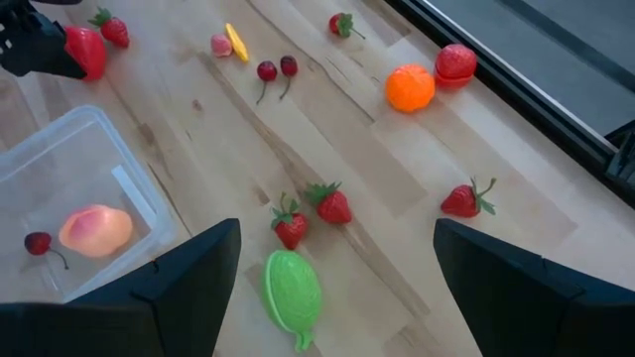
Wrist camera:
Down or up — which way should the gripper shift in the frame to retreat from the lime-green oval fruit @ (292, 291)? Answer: Up
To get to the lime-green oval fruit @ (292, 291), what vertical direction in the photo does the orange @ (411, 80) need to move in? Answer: Down
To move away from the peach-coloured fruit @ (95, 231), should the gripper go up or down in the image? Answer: Up
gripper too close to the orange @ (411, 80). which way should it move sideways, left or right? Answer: Left
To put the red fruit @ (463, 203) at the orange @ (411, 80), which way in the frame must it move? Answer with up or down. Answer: Up
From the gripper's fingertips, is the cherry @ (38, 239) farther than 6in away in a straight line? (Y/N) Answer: Y
